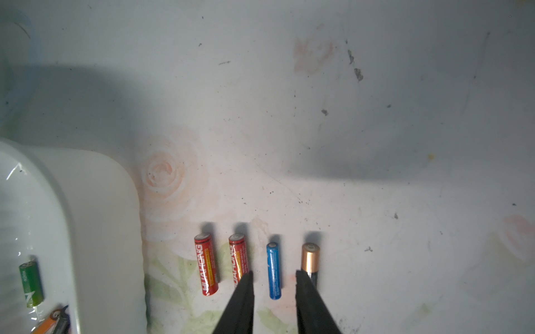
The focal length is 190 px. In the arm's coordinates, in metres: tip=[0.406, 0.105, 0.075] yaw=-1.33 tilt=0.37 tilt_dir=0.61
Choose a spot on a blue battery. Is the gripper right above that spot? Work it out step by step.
Blue battery: pixel (273, 260)
Going straight down, the gripper lands at: (279, 226)
Error right in the image ≈ -0.004 m
Error up in the image ≈ -0.024 m
Image right, in the arm's axes = (cos(yaw), sin(yaw)) = (cos(-1.33), sin(-1.33)) = (0.238, -0.971)
Image up, in the arm's axes = (-sin(yaw), cos(yaw)) = (0.971, 0.238)
Move = error right · image right + error up · image up = -0.004 · (0.238, -0.971) + (-0.024) · (0.971, 0.238) = (-0.024, -0.002) m
Target = tip + move = (0.406, 0.105) + (-0.024, -0.002) = (0.382, 0.103) m
Length of the move = √((-0.024)² + (-0.002)²) = 0.024 m
Lined up (within 0.02 m)? 0.024 ≥ 0.02, so no
